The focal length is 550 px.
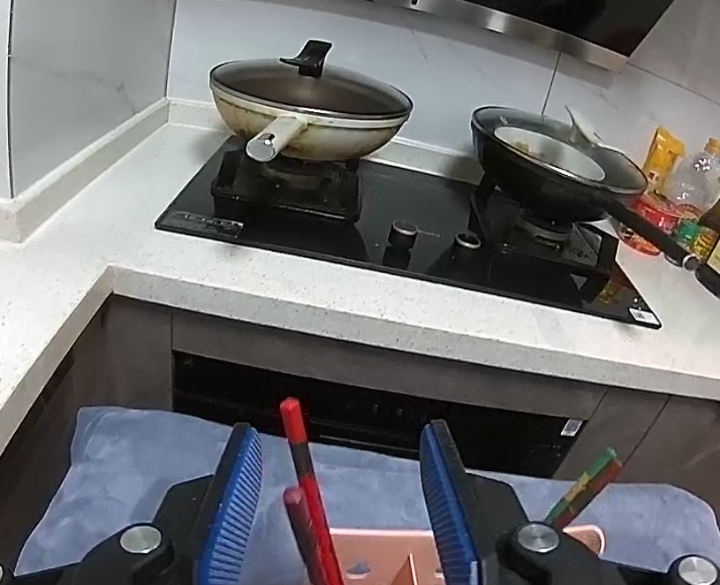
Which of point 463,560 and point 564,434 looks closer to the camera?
point 463,560

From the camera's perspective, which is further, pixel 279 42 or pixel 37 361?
pixel 279 42

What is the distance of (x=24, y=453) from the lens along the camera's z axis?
0.443 meters

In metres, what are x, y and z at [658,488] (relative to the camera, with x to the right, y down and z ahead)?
(0.354, 0.229, 0.543)

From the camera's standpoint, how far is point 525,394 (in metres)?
0.700

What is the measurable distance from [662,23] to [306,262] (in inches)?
36.92

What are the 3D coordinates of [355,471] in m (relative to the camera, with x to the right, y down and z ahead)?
(-0.003, 0.169, 0.496)

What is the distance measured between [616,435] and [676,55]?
832mm

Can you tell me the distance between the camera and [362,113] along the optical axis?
73.9 cm

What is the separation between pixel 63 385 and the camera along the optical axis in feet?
1.736

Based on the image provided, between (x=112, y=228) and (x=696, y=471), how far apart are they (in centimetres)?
102.7

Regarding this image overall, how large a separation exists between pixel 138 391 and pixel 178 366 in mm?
84

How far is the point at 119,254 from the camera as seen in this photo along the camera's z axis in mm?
614

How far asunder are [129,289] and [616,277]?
0.757 m

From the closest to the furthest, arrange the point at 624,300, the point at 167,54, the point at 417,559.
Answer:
the point at 417,559 < the point at 624,300 < the point at 167,54

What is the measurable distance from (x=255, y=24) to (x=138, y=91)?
0.276 metres

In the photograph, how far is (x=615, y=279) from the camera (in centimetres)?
85.1

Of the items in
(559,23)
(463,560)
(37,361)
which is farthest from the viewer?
(559,23)

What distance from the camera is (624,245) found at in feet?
3.427

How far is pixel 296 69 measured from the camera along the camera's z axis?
779 millimetres

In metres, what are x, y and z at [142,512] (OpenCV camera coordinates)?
(-0.178, 0.183, 0.398)

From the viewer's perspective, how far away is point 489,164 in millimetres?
843

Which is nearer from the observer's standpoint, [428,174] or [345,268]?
[345,268]
